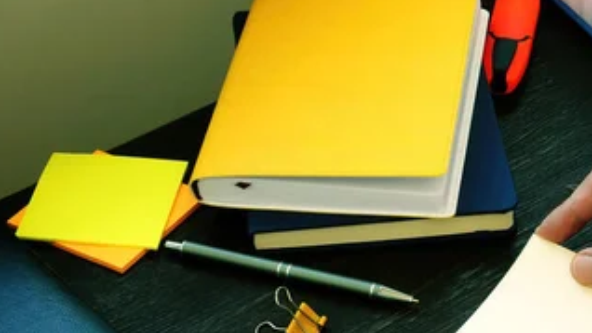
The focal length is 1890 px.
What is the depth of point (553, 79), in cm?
110.6
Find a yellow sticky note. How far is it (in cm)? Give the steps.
Pixel: (103, 199)
Edge pixels: (25, 213), (177, 190)
Apparent span = sqrt((177 - 25)^2 + (213 - 190)^2) = 154 px
True span ≈ 8.2 cm
Depth = focal length * true span / apparent span = 1890 * 8.2 / 154 = 100.6 cm
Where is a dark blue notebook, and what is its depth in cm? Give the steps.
Pixel: (369, 229)
Edge pixels: (257, 248), (511, 172)
Apparent span = sqrt((511 - 257)^2 + (248 - 172)^2) = 265 px
True span ≈ 13.8 cm
Depth = focal length * true span / apparent span = 1890 * 13.8 / 265 = 98.4 cm
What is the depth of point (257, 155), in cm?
96.8
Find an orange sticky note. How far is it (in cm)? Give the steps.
Pixel: (121, 253)
Edge pixels: (12, 227), (196, 209)
Apparent span = sqrt((196 - 12)^2 + (227 - 209)^2) = 185 px
True span ≈ 9.7 cm
Depth = focal length * true span / apparent span = 1890 * 9.7 / 185 = 99.1 cm
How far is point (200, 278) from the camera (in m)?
0.98
